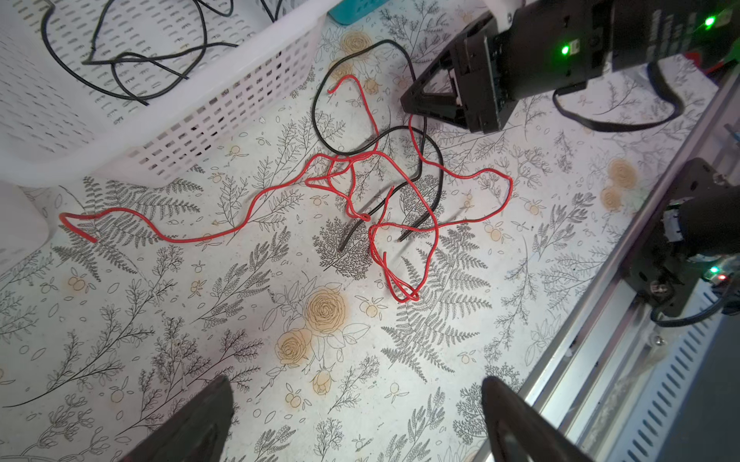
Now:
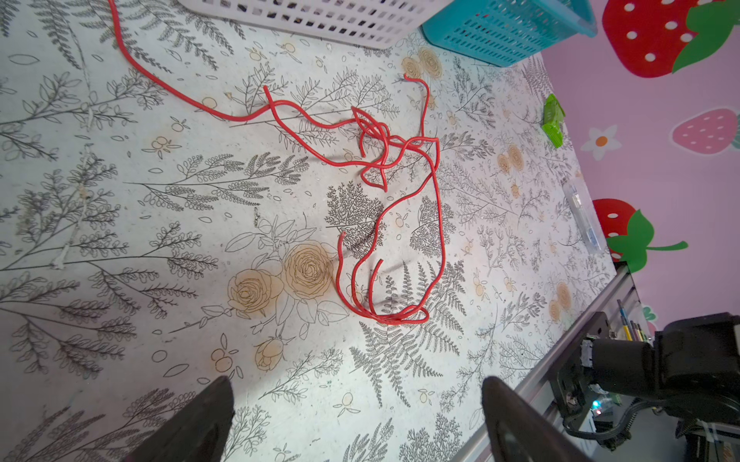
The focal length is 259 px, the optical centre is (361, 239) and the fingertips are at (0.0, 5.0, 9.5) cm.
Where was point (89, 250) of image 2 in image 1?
[194, 372]
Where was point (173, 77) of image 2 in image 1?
[180, 238]
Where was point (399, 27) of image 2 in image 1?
[303, 54]
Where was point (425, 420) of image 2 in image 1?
[474, 376]
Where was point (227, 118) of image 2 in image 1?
[222, 239]
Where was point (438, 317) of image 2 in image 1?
[456, 285]
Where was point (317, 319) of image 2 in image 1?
[346, 342]
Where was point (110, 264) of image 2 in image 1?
[207, 374]
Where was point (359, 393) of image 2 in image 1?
[402, 379]
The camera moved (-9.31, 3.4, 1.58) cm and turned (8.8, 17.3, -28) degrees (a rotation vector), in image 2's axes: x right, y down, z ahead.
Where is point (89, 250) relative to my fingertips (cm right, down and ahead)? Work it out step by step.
In image 1: (194, 372)
Lens distortion: small, but non-square pixels can throw off triangulation
Depth by eye ≈ 13.1 cm
Right of the camera = (x - centre x) * depth / focal length = (89 - 361) * 13.1 / 259 = -13.8 cm
Down from the camera = (y - centre y) * depth / focal length = (250 - 239) * 13.1 / 259 = 0.6 cm
From the fingertips = (right, down, depth) - fingertips = (-13.8, 0.6, 13.1) - (0.0, 5.0, 9.5) = (-13.8, -4.4, 3.6) cm
Between the fingers? no
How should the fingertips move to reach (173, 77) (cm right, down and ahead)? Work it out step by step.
In image 1: (180, 238)
Lens distortion: small
Corrected for the turn = (180, 238) rotated by (-8.8, -17.3, 28) degrees = (57, 149)
Shift in x = 57 - 173 = -116 px
Pixels from centre = 57 - 361 = -304 px
Depth = (focal length * move right - pixels from centre * move ahead) / shift = (259 * (-9.31) - (-304) * 1.58) / (-116) = (-2411.29 - (-480.32)) / (-116) = -1930.97 / (-116) = 16.6 cm
Right of the camera ≈ -12.0 cm
Down from the camera ≈ -9.7 cm
From the fingertips = (right, down, depth) - fingertips = (-12.0, -9.7, 16.6) - (0.0, 5.0, 9.5) = (-12.0, -14.7, 7.1) cm
Between the fingers? no
